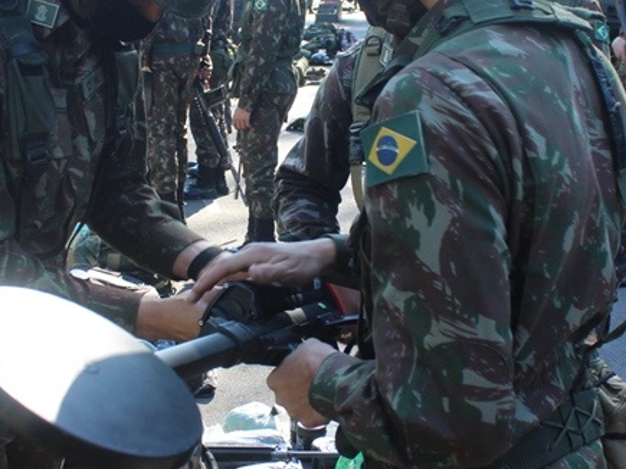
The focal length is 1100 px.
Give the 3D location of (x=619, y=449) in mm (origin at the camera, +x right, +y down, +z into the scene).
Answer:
(580, 407, 2119)

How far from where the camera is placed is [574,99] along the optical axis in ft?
5.60

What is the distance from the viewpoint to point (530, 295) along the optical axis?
168 centimetres

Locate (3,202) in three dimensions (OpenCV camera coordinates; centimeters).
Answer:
(-59, -6, 209)

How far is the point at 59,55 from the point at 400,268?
40.3 inches

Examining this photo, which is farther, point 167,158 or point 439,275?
point 167,158

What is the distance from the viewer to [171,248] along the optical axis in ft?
8.42

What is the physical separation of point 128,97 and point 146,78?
4.72 metres

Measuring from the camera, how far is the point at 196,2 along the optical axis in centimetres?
232

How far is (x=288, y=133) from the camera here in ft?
40.2

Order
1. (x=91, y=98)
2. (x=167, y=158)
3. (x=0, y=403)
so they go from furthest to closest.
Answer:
(x=167, y=158), (x=91, y=98), (x=0, y=403)

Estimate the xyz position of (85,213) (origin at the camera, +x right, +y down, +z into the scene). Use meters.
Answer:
(-0.55, -0.05, 2.64)

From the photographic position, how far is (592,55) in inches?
70.9

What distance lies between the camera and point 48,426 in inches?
50.9

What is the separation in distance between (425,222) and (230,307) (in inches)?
21.8

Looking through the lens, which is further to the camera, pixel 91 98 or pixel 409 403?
pixel 91 98

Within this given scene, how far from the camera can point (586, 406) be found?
6.28 ft

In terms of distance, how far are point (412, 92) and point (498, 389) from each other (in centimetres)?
45

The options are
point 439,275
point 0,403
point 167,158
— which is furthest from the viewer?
point 167,158

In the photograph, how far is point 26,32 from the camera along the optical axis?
7.00 feet

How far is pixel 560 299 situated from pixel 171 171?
18.8 feet

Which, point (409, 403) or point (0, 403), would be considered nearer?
point (0, 403)

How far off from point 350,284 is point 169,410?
807 mm
